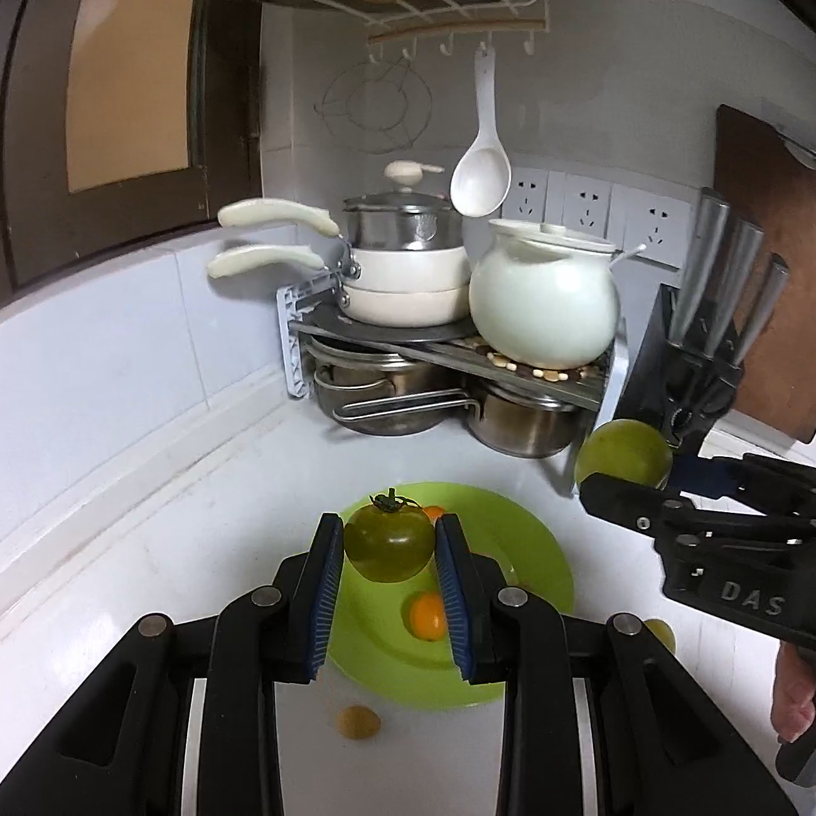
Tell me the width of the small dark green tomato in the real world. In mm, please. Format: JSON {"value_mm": 28}
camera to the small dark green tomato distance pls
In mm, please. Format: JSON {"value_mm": 112}
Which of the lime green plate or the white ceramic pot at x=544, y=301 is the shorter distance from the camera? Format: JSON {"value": "lime green plate"}
